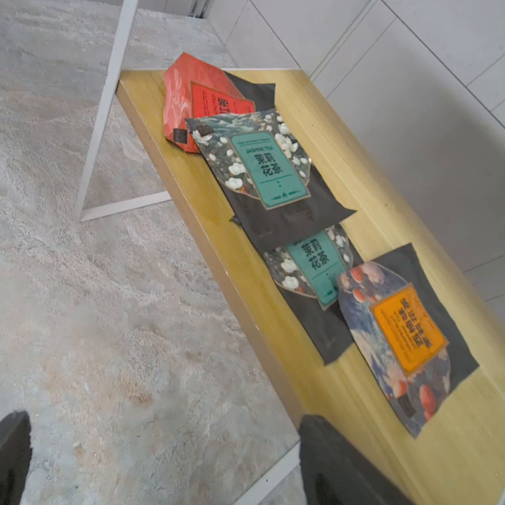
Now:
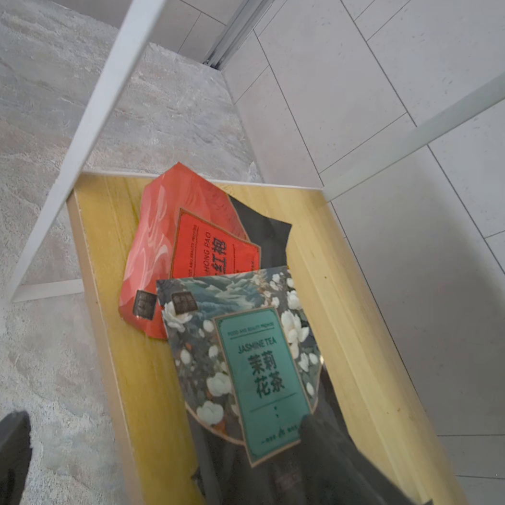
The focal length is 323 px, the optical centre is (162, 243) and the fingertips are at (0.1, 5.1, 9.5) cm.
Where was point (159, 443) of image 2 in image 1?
[207, 204]
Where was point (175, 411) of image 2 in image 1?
[213, 187]
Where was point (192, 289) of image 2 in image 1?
[209, 123]
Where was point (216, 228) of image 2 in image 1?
[218, 92]
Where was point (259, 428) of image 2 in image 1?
[268, 192]
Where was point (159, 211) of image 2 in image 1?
[177, 83]
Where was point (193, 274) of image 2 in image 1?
[207, 115]
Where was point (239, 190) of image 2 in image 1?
[232, 71]
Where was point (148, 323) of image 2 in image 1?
[184, 145]
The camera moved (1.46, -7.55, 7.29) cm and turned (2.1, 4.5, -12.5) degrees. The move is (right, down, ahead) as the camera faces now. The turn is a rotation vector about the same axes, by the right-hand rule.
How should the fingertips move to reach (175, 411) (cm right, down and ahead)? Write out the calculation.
Same point in image 1: (213, 187)
Lens distortion: small, but non-square pixels can throw off triangulation
Depth ≈ 12.3 cm
Right of the camera ≈ 0.5 cm
Down from the camera ≈ 5.9 cm
Offset = (right, down, depth) - fingertips = (0.5, 5.9, 12.3) - (0.1, 5.1, 9.5) = (0.4, 0.8, 2.8) cm
Between the fingers? no
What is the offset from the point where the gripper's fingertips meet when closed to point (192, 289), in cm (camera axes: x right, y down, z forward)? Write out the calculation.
Same point in image 1: (209, 123)
Lens distortion: small, but non-square pixels can throw off triangulation
Depth ≈ 13.7 cm
Right of the camera ≈ 1.3 cm
Down from the camera ≈ 1.8 cm
Offset = (right, down, depth) - fingertips = (1.3, 1.8, 13.7) - (0.1, 5.1, 9.5) = (1.2, -3.3, 4.2) cm
Between the fingers? no
